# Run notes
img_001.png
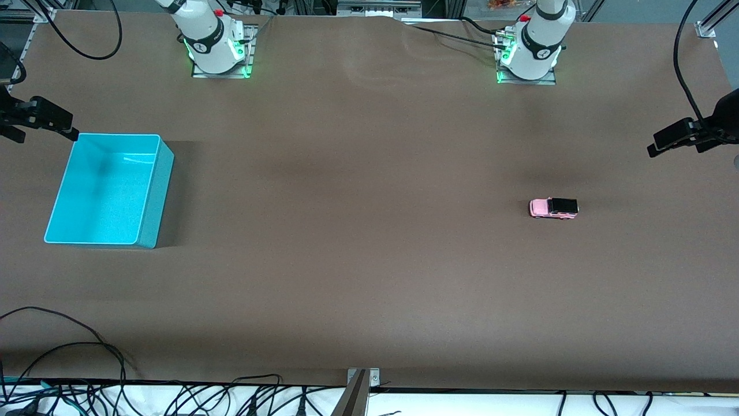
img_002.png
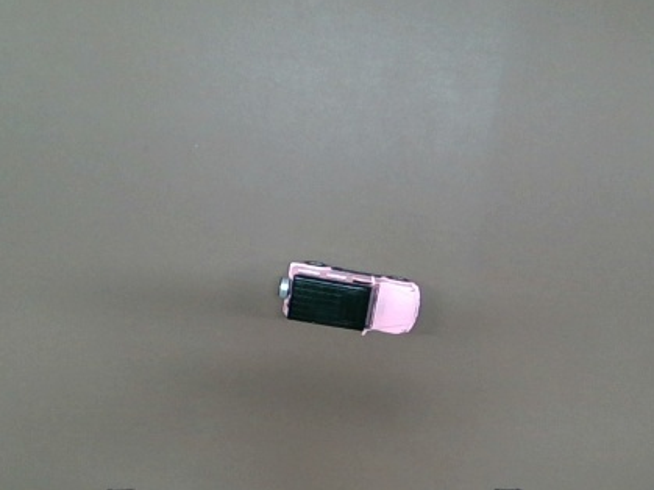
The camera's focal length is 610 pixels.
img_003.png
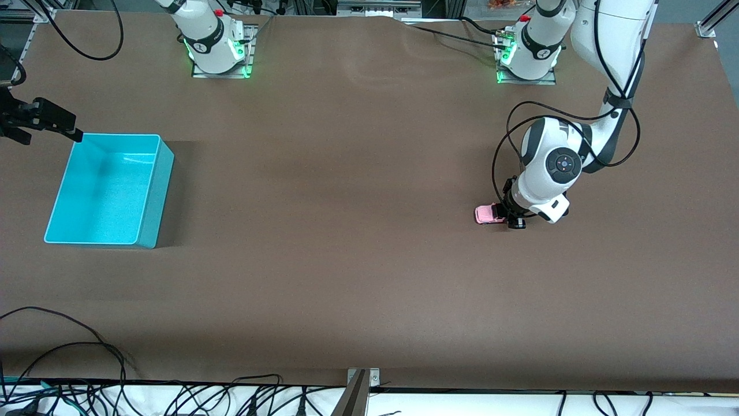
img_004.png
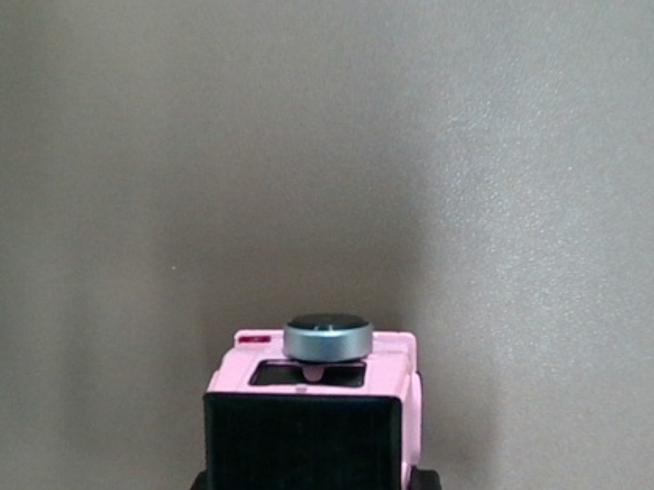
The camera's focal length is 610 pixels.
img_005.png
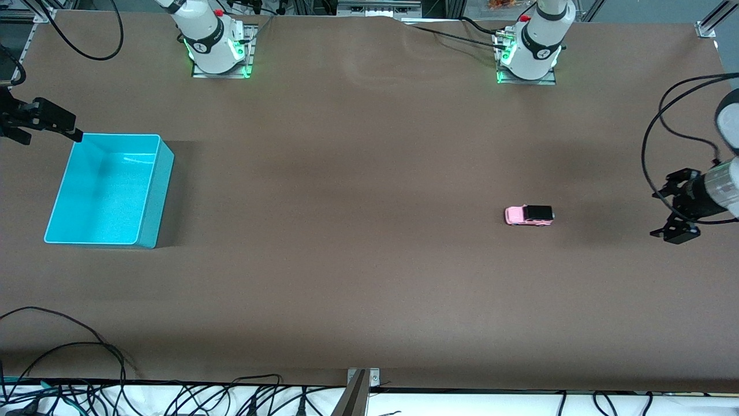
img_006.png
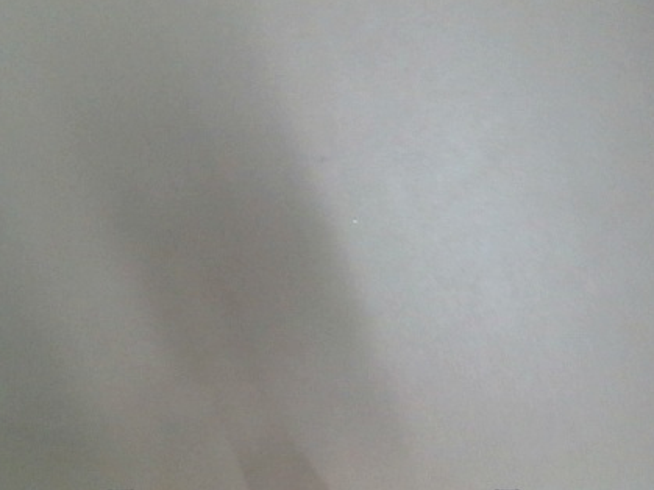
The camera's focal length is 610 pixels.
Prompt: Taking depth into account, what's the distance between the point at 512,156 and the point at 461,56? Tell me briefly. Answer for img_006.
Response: roughly 7.2 centimeters

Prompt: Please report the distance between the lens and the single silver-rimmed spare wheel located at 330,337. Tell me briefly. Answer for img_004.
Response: 13.1 centimeters, roughly.

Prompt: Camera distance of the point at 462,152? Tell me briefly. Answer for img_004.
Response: Roughly 16.6 centimeters from the viewpoint.

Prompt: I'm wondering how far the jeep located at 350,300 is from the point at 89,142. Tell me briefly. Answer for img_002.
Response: Around 28.4 centimeters.

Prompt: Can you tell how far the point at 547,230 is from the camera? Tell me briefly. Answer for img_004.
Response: It's 16.4 centimeters away.

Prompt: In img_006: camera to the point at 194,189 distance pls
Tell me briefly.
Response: Roughly 40.6 centimeters from the viewpoint.

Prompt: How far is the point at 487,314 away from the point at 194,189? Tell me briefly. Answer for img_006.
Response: I'd say 21.3 centimeters.

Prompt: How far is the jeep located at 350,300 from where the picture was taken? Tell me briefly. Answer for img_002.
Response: The camera is 53.8 centimeters from the jeep located at 350,300.

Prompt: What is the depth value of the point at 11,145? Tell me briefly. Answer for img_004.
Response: Estimated at 17.9 centimeters.

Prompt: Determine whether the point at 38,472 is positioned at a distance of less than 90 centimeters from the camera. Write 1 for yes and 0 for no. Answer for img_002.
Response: 1

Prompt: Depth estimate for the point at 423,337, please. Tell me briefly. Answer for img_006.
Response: Maybe 40.8 centimeters.

